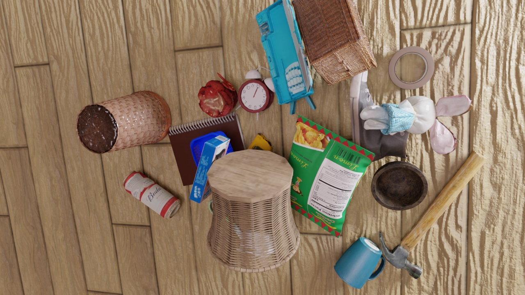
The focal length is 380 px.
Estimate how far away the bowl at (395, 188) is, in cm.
87.5
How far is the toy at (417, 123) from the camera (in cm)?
76.9
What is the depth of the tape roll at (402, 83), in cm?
83.4
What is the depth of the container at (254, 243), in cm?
98.2
